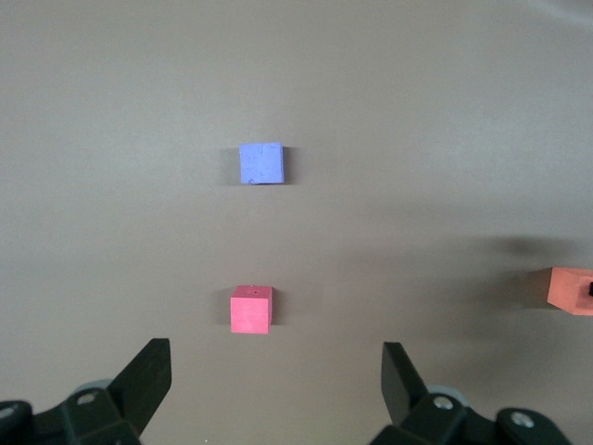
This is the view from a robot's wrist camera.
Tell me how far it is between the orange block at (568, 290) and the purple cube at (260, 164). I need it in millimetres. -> 526 millimetres
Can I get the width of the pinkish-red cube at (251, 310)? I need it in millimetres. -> 66 millimetres
